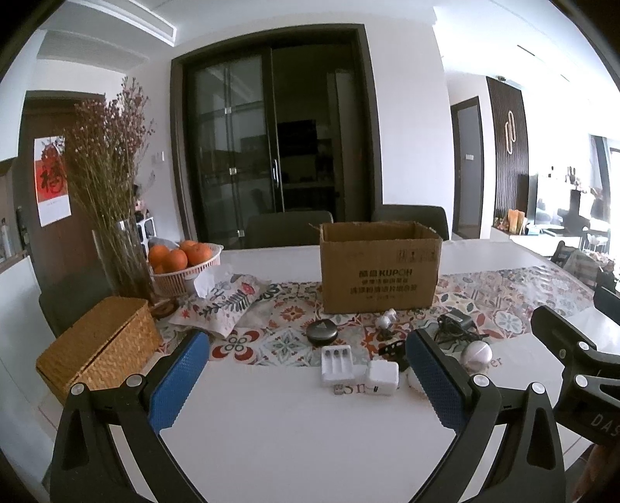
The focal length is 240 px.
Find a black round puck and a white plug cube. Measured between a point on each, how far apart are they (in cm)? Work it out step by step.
Black round puck: pixel (321, 332), depth ≈ 38.6 cm
White plug cube: pixel (383, 377), depth ≈ 27.6 cm
Difference across the image ≈ 8.4 cm
Depth difference = 38.6 - 27.6 = 11.0 cm
Total distance = sqrt(difference across the image^2 + depth difference^2) = sqrt(8.4^2 + 11.0^2) = 13.8 cm
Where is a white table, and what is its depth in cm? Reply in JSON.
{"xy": [291, 433], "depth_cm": 23.7}
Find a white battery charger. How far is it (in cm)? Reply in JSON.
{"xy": [336, 365], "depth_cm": 33.4}
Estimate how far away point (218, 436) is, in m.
0.228
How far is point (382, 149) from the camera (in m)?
1.455
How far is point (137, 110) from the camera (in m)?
0.351
